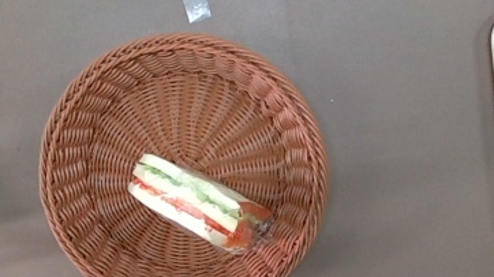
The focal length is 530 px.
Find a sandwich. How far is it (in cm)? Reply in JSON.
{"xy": [219, 214], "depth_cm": 48.2}
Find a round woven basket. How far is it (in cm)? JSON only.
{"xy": [195, 101], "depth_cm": 56.6}
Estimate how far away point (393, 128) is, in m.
0.578
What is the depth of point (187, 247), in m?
0.596
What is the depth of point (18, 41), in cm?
57.8
